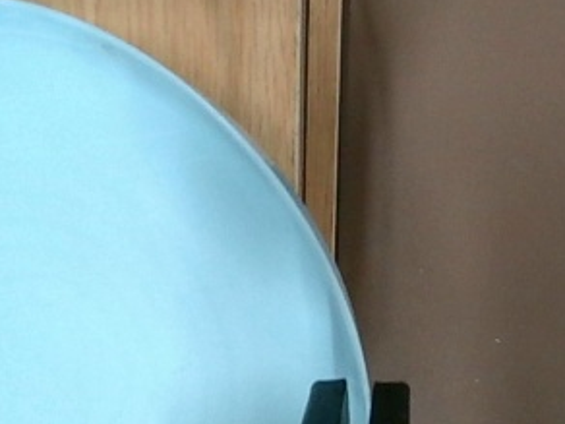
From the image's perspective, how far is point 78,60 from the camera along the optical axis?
0.168 m

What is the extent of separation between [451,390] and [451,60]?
0.171 m

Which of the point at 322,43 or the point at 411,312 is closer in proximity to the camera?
the point at 322,43

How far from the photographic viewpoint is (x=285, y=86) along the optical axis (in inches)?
7.46

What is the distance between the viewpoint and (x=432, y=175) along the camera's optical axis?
35.8cm

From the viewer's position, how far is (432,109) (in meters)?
0.349

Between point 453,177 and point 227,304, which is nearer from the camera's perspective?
point 227,304

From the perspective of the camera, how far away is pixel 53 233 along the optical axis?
7.45 inches

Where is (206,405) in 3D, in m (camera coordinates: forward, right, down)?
(0.187, -0.017, 0.046)

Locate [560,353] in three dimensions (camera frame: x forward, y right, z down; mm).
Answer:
(376, 143, 74)

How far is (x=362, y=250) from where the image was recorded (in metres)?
0.372

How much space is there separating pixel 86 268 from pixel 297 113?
0.205 ft

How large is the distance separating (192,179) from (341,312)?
4.4 centimetres

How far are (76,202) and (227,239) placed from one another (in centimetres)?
3.9

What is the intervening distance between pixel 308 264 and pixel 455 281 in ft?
0.750

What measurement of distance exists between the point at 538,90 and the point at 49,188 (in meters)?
0.240

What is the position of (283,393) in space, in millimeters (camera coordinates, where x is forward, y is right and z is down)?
(175, 1, 41)

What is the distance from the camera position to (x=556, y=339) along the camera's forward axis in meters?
0.374

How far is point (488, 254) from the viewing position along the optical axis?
1.202 feet

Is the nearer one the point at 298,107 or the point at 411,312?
the point at 298,107

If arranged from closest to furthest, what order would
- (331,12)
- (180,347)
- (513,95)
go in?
(180,347) < (331,12) < (513,95)

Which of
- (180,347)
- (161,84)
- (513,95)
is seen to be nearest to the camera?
(161,84)

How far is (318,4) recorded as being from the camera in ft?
1.033
